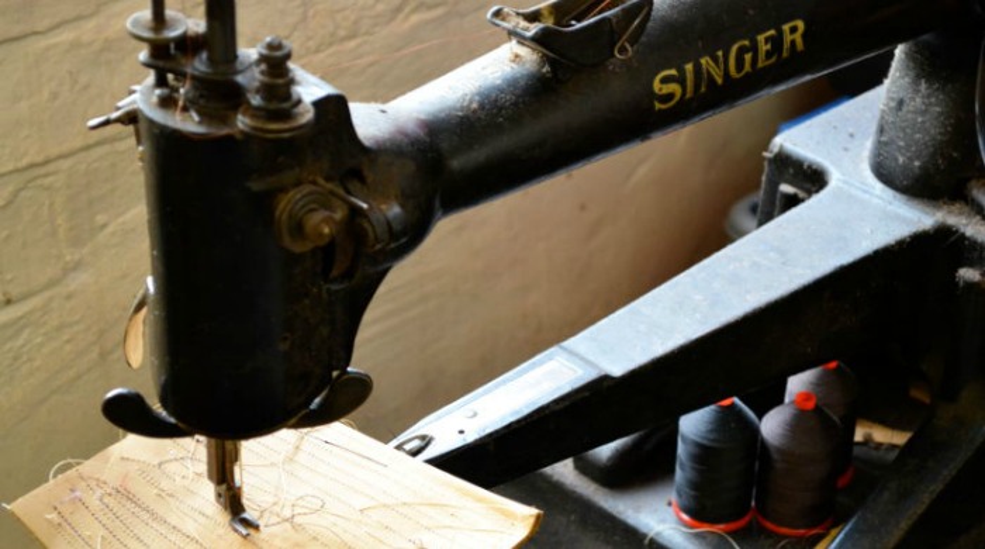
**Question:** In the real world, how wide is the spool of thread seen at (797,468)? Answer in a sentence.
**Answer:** It's about 0.2 ft across.

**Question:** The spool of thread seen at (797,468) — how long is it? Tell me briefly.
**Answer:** around 0.3 ft

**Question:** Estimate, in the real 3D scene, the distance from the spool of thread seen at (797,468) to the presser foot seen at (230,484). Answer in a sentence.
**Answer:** That's roughly 1.5 ft.

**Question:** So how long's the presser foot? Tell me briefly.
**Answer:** About 0.2 ft, I think.

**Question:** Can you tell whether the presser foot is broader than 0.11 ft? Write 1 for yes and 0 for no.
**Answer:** 0

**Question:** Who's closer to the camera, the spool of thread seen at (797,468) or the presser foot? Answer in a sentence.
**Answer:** The presser foot is nearer the lens.

